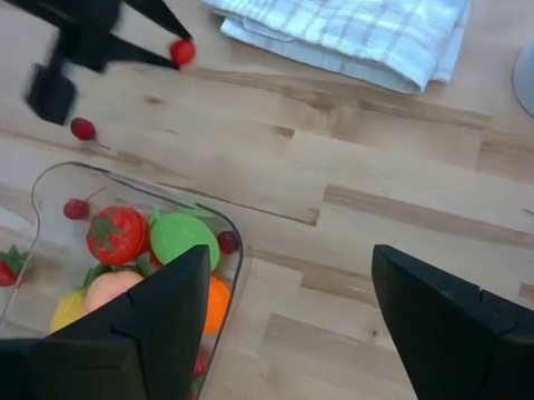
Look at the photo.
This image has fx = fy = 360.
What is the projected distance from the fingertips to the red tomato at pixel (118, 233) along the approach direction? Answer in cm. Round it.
18 centimeters

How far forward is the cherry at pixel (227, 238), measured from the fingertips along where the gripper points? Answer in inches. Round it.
8 inches

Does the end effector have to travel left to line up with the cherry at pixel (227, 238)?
yes

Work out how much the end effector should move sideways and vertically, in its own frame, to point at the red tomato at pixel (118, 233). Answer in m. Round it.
left by 0.14 meters / down by 0.08 meters

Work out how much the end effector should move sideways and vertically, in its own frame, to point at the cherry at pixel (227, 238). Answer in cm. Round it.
left by 5 centimeters / down by 10 centimeters

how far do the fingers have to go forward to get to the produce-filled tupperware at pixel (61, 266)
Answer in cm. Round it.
22 centimeters

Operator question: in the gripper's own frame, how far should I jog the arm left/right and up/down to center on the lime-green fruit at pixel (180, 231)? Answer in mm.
left by 84 millimeters / down by 80 millimeters

